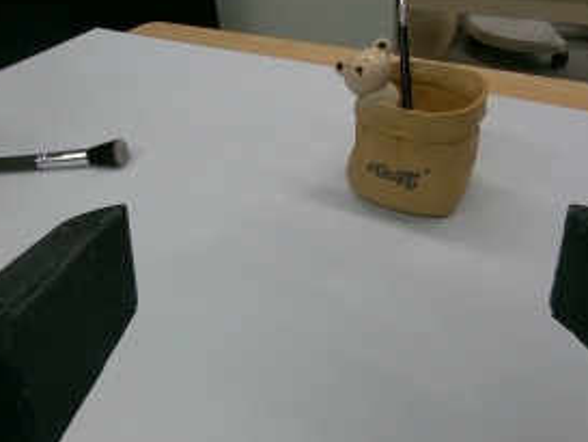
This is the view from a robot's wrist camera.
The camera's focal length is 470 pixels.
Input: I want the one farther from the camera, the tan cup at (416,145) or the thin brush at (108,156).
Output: the thin brush
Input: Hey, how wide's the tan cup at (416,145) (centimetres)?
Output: 7.3 cm
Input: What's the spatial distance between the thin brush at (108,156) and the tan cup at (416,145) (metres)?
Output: 0.246 m
